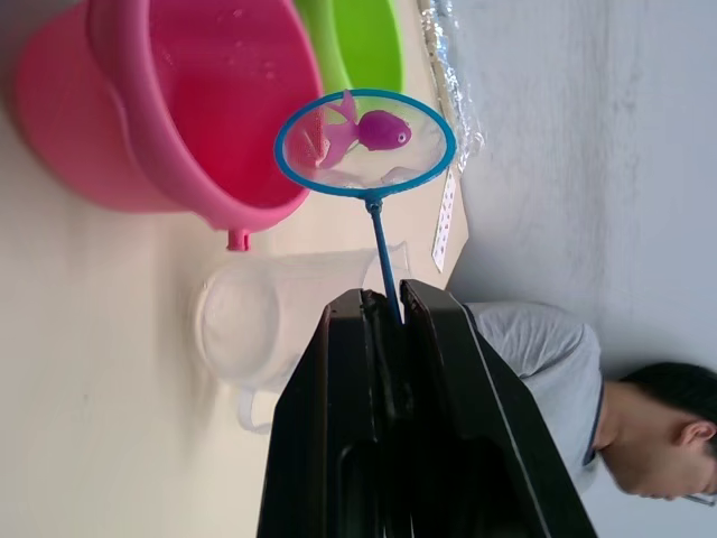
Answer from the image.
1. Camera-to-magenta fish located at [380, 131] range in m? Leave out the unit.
0.190
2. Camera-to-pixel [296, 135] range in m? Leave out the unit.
0.182
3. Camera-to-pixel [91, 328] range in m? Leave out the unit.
0.218
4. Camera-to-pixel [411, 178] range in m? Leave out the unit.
0.172
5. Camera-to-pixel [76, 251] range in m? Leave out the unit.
0.210
